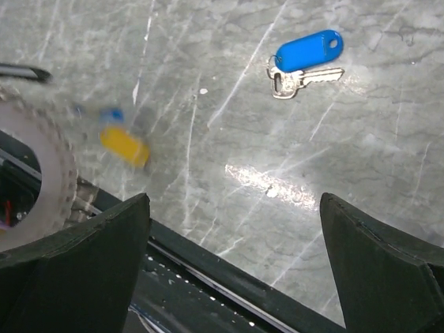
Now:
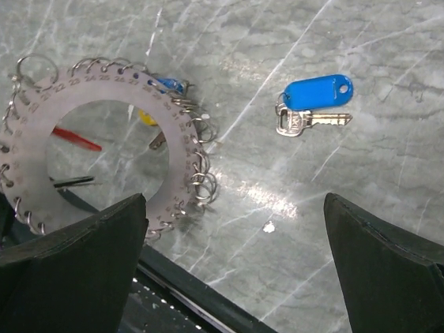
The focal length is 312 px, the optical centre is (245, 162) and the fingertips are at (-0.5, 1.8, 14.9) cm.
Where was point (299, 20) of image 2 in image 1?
out of view
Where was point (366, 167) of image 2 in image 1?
[362, 119]
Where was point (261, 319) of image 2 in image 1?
[271, 285]
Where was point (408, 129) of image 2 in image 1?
[402, 74]
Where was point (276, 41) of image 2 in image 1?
[264, 7]
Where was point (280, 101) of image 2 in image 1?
[272, 65]
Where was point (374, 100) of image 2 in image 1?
[364, 50]
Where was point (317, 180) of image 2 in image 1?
[315, 139]
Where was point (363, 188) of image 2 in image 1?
[361, 141]
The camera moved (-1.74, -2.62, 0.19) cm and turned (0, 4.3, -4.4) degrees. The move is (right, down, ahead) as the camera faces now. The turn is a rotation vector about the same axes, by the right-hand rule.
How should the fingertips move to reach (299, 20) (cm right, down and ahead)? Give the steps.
Same point in image 1: out of view, so can't triangulate
Estimated depth ~ 22.9 cm
Right of the camera ~ 4.0 cm
Down from the camera ~ -10.6 cm
Offset = (right, down, depth) - fingertips = (4.0, -10.6, 22.9) - (-0.5, 1.8, 14.9) = (4.5, -12.4, 8.0) cm
Between the fingers? no
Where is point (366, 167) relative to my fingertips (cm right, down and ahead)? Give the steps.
Same point in image 1: (362, 119)
Lens distortion: small
Corrected for the turn = (362, 119) rotated by (0, -4.3, 4.4) degrees = (339, 128)
Disparity in y = 128 - 167 = -39 px
Pixels from centre = 128 - 162 = -34 px
Depth = (focal length * move down - pixels from centre * move ahead) / disparity = (312 * (-2.62) - (-34) * 0.19) / (-39) = (-817.44 - (-6.46)) / (-39) = -810.98 / (-39) = 20.8 cm
Right of the camera = (x - centre x) * depth / focal length = (366 - 245) * 20.8 / 312 = 8.1 cm
Down from the camera = (y - centre y) * depth / focal length = (167 - 162) * 20.8 / 312 = 0.3 cm
Offset = (right, down, depth) - fingertips = (8.1, 0.3, 20.8) - (-0.5, 1.8, 14.9) = (8.6, -1.5, 5.9) cm
Between the fingers? no
